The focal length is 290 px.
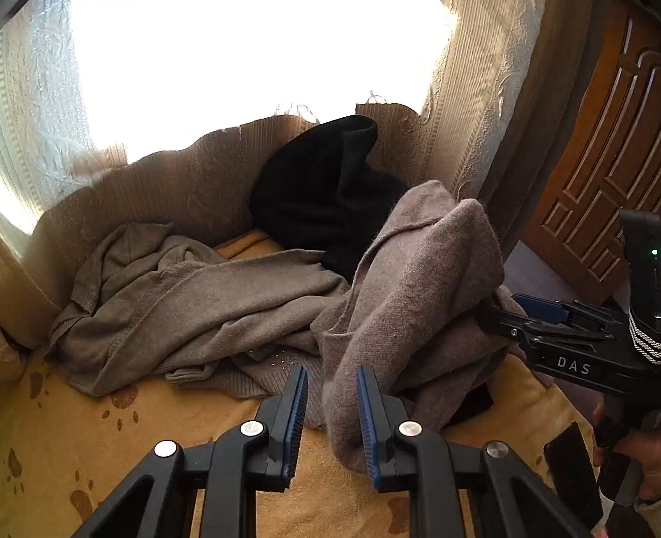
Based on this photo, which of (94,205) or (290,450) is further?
(94,205)

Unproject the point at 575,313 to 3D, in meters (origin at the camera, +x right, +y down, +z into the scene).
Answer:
(0.201, 0.030, 0.169)

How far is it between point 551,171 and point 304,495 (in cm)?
88.5

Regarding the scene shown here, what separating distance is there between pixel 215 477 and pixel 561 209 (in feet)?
6.043

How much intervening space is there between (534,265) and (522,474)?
1.809m

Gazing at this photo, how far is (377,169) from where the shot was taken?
1.574 ft

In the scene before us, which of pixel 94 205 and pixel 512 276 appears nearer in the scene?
pixel 94 205

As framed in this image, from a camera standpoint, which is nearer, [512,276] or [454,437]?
[454,437]

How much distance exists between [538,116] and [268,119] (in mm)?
576

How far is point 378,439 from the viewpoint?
0.233ft

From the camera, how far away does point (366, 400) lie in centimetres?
9.1

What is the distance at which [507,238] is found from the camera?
75.7 centimetres

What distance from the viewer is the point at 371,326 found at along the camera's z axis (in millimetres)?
178

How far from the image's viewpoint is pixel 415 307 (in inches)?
6.70

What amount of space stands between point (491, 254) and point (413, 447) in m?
0.151

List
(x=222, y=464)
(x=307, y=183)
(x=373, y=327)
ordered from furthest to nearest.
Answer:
1. (x=307, y=183)
2. (x=373, y=327)
3. (x=222, y=464)

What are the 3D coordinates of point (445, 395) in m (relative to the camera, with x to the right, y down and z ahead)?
(0.086, 0.092, 0.186)

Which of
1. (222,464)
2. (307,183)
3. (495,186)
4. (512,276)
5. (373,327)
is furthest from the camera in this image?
(512,276)

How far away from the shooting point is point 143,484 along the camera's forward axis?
0.046 m

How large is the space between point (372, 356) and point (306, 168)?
26.0 cm

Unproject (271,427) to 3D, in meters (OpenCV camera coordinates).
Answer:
(-0.018, 0.048, 0.078)

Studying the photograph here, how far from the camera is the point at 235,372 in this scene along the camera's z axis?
0.257m

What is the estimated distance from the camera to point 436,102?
0.367 metres
